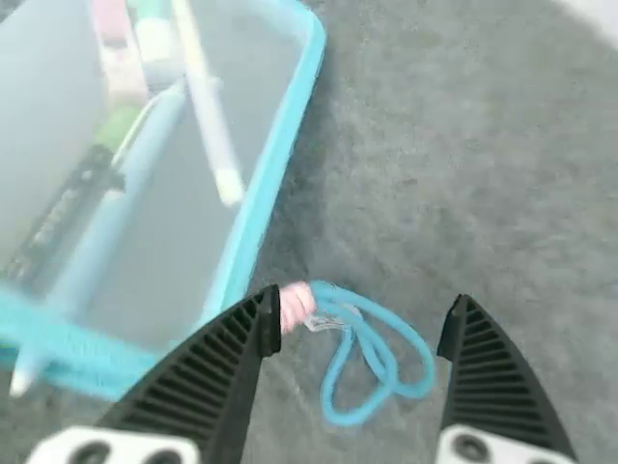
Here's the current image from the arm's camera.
Input: What distance separates the surface at (187, 159) from the surface at (471, 401)? Use centimeters. Spell it out.
Output: Nineteen centimetres.
Input: the depth at the surface at (428, 366)? Use centimeters. Spell it out.
Output: Twenty-three centimetres.
Input: I want to know how far the surface at (251, 94) is from the camera. Use centimeters. Spell it out.
Output: Twenty-five centimetres.
Input: From the surface at (399, 219), how far is the surface at (196, 137)? Use centimeters. Spell it out.
Output: Twelve centimetres.
